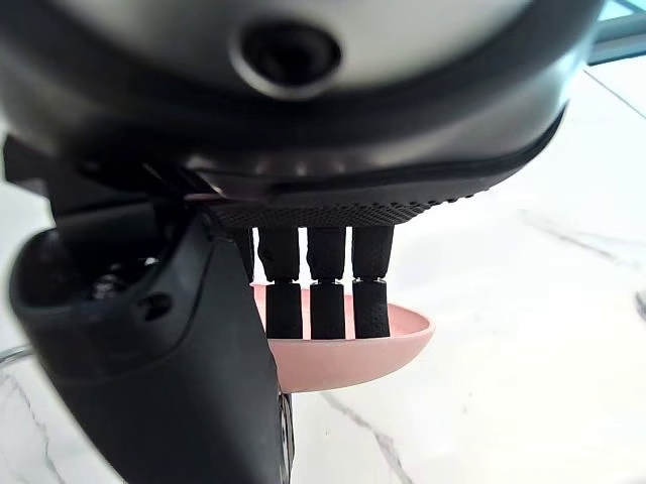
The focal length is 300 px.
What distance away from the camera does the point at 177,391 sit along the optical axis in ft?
0.17

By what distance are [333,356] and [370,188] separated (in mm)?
72

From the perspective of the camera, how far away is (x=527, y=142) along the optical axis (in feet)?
0.21

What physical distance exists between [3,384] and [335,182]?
0.59m

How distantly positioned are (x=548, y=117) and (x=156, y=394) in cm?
8.9

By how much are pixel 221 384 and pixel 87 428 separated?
0.072 feet

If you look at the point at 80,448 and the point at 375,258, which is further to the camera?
the point at 80,448

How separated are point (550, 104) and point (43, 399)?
57.1 centimetres

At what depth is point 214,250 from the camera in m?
0.06

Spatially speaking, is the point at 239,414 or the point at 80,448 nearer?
the point at 239,414

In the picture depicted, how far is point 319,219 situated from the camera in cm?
9.4

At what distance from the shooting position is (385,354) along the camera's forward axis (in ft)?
0.42

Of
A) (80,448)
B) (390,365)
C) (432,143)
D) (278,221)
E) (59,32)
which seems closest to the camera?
(59,32)

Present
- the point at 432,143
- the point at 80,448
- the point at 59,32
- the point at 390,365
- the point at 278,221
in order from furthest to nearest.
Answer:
the point at 80,448, the point at 390,365, the point at 278,221, the point at 432,143, the point at 59,32

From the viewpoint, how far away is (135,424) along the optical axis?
0.05m

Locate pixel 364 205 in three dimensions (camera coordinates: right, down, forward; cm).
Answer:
(1.1, -1.3, 8.0)

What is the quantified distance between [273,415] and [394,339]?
2.80 inches

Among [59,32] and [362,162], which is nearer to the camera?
[59,32]

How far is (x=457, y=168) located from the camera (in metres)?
0.07

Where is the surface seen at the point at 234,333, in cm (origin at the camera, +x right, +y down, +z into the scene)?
(-1.8, 1.7, 6.4)

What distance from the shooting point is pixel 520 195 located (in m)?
0.51

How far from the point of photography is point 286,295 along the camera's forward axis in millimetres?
149

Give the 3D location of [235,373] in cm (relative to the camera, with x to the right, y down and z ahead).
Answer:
(-1.8, 2.5, 6.4)
